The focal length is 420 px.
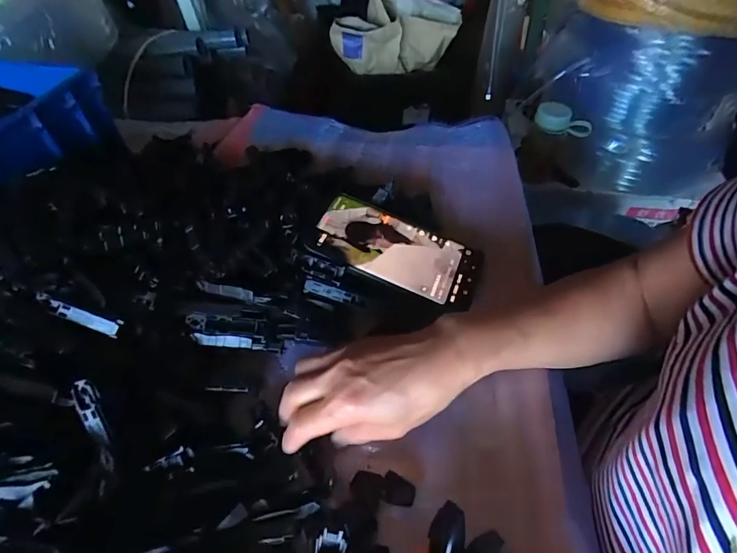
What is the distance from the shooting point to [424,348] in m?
0.28

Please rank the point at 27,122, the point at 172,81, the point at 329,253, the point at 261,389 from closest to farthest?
1. the point at 261,389
2. the point at 329,253
3. the point at 27,122
4. the point at 172,81

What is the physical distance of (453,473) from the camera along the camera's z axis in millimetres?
316

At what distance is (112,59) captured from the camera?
0.78 meters

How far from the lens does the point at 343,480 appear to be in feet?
1.01

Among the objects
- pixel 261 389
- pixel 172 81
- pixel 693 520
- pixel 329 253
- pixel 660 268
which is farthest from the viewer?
pixel 172 81

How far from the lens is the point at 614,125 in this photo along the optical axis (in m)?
0.76

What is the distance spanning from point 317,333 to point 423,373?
12.6cm

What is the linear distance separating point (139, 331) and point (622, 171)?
0.86 m

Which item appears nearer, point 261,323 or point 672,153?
point 261,323

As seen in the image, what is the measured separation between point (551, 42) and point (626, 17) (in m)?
0.21

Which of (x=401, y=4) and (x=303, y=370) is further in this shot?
(x=401, y=4)

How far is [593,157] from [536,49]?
466 mm

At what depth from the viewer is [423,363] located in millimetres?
276

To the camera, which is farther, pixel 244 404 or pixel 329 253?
pixel 329 253

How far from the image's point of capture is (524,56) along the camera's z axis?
44.70 inches

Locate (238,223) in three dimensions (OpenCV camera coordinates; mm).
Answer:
(-119, -50, 393)

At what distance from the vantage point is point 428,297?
379 mm

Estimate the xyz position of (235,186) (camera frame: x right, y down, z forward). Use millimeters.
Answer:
(-140, -97, 453)

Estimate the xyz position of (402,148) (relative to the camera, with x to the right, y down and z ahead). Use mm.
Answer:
(48, -177, 565)

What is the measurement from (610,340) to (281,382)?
0.26m

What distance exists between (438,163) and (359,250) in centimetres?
21.1

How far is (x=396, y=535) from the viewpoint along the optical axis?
0.29m
